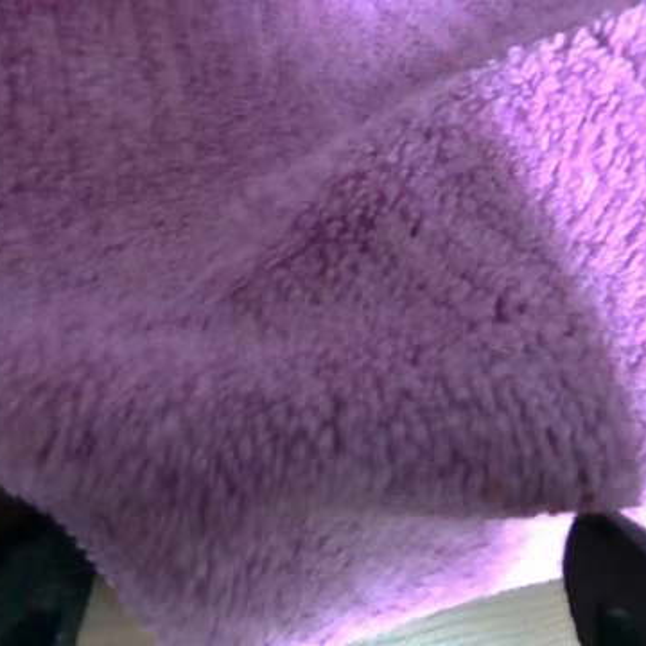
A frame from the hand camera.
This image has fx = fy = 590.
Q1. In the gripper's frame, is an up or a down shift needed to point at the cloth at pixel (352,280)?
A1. Up

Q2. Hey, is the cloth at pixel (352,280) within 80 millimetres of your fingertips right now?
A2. Yep

